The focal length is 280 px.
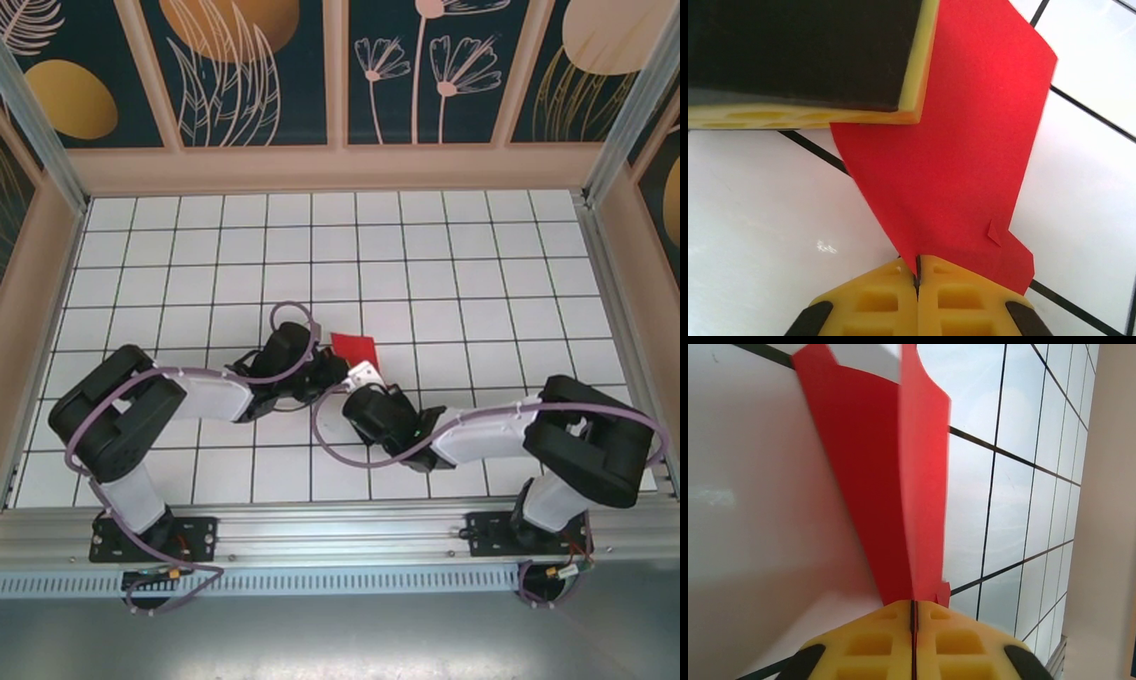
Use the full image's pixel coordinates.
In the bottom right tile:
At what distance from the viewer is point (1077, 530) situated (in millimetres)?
555

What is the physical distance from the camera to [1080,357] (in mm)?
389

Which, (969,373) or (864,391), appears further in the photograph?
(969,373)

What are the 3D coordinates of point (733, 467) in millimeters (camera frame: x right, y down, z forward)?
(-50, -13, 77)

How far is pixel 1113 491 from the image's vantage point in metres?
0.52

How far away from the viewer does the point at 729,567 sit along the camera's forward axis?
0.258ft

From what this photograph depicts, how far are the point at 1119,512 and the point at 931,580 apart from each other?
53.2 cm

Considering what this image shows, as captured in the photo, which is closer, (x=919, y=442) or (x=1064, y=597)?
(x=919, y=442)

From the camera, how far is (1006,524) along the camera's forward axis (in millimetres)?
239

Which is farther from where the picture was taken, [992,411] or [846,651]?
[992,411]

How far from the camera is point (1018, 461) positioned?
0.801 feet

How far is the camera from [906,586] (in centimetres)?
13.0

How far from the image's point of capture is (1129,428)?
0.51 meters

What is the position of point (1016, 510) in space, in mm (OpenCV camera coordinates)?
(98, -3, 255)

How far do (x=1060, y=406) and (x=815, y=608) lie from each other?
360 mm

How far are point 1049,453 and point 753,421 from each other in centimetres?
32.2

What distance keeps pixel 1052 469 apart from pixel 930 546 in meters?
0.26
